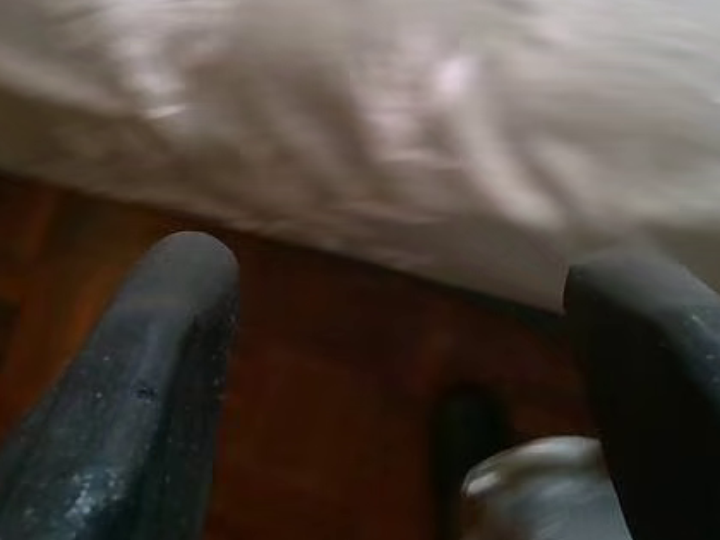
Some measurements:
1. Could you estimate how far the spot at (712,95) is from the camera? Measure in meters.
0.245m.
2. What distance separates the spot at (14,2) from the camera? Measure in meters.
0.285m.
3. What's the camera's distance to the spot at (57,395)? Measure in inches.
2.5in.
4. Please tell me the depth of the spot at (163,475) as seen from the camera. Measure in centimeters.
6.4cm.
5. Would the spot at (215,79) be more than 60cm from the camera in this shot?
No.
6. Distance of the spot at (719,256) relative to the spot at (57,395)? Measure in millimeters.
249mm.
